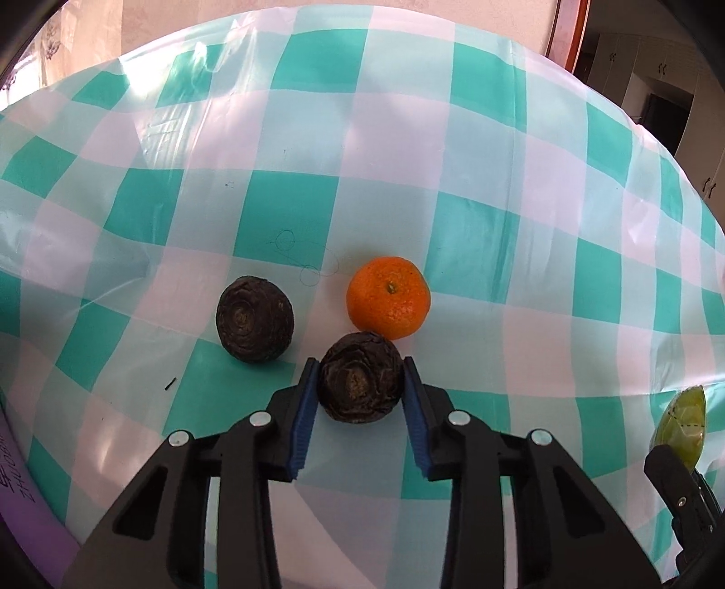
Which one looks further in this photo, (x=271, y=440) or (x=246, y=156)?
(x=246, y=156)

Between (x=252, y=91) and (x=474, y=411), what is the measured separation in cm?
23.6

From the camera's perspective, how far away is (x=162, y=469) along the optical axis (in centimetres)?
5.1

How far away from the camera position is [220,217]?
157 mm

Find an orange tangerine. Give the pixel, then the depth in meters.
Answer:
(389, 297), 0.126 meters

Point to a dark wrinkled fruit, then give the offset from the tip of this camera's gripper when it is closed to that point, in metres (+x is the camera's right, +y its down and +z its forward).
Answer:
(361, 377), offset (0.000, -0.003, -0.023)

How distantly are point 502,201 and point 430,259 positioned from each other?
0.193 feet

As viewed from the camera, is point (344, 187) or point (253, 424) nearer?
point (253, 424)

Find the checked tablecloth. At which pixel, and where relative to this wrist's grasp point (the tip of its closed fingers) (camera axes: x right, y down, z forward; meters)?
(290, 213), offset (-0.042, -0.085, 0.026)

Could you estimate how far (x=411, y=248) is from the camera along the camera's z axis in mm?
154

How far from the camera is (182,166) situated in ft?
0.497

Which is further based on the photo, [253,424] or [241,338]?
[241,338]

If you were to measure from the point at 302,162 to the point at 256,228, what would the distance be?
1.90 inches

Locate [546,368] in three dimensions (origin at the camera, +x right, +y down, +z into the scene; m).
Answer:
(0.114, 0.043, 0.142)

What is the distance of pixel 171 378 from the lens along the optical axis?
0.116 metres

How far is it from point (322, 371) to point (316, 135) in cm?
13.2

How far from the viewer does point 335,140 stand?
14.5cm

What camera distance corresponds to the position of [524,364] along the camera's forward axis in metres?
0.143

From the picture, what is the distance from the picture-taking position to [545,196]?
0.476 feet

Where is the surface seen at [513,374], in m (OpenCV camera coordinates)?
(0.087, 0.043, 0.139)
